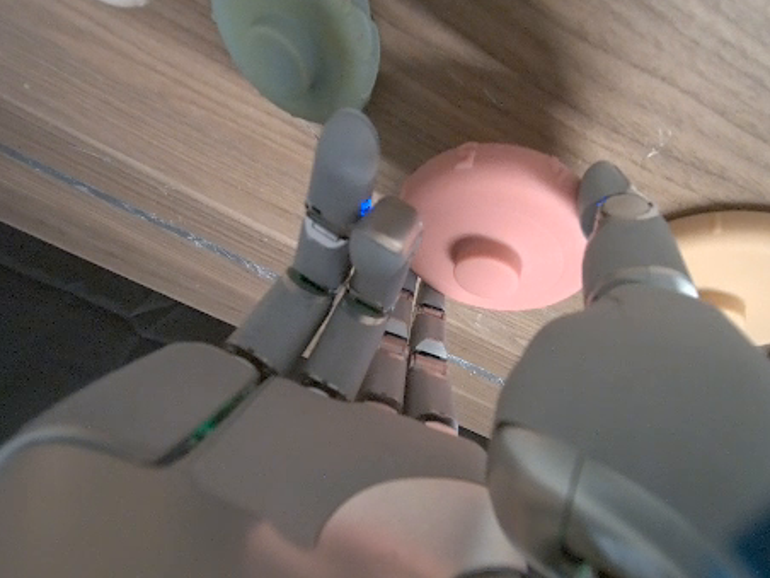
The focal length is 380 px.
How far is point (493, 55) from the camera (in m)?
0.138
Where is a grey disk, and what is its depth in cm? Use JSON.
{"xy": [297, 43], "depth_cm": 13.2}
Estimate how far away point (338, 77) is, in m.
0.142
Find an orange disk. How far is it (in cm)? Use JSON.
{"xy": [767, 273], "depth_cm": 15.7}
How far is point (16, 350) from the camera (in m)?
0.491
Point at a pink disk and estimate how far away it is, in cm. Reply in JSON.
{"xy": [491, 231], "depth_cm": 13.0}
